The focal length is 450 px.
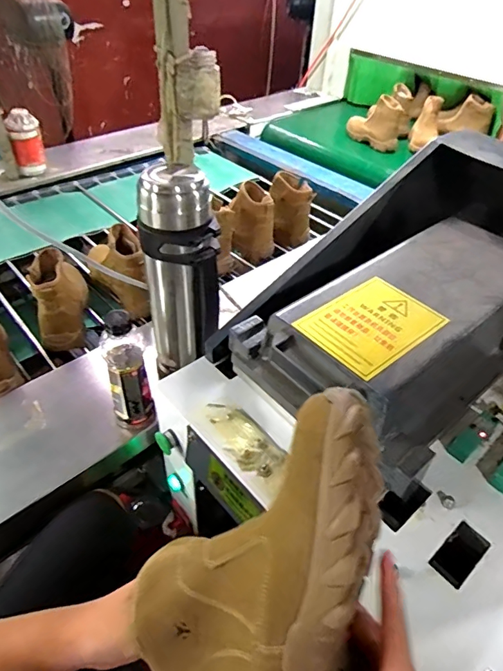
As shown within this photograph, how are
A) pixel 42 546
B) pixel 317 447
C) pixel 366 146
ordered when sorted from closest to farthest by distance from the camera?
1. pixel 317 447
2. pixel 42 546
3. pixel 366 146

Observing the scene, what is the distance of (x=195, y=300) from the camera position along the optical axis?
72.9 cm

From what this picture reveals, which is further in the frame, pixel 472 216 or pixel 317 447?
pixel 472 216

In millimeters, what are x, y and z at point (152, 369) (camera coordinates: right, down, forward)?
(-208, 72, 952)

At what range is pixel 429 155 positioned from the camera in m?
0.849

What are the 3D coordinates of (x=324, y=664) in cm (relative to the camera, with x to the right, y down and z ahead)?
(4.8, 21.5, 29.7)

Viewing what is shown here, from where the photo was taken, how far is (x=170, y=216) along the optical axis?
63.0 cm

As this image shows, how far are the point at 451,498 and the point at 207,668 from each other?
1.157 feet

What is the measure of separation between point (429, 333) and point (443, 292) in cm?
10.8

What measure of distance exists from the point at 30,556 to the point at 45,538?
0.029 meters

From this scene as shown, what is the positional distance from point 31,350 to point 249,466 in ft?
3.520

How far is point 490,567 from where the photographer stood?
506mm

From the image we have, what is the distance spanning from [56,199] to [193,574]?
1.318 m

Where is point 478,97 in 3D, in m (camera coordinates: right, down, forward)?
(0.923, -0.965, 1.846)

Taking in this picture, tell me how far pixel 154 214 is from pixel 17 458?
462 mm

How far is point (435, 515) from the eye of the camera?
548mm

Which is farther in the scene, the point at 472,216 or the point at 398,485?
the point at 472,216

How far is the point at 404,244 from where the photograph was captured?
767 mm

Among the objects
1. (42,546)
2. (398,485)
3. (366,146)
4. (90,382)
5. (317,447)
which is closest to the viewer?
(317,447)

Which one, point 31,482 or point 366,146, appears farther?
point 366,146

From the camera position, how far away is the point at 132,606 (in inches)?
14.25

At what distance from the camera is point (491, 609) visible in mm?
476

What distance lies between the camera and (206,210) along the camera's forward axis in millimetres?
648
